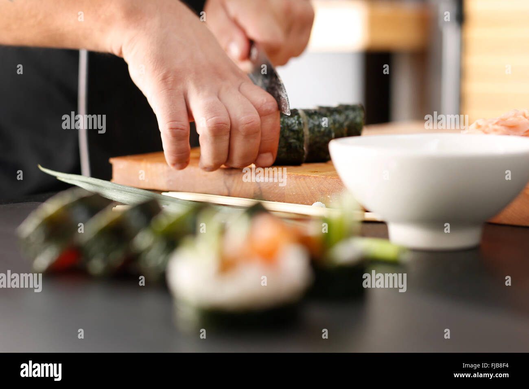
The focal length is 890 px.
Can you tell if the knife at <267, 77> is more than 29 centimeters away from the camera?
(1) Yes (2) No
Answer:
1
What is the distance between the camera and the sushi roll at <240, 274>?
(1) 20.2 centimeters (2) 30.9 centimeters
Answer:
2
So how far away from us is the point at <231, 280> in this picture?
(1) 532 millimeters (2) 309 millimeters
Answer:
2
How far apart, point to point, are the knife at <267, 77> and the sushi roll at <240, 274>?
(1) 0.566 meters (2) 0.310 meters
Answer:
2
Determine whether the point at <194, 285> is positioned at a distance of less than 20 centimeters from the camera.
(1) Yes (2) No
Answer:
2
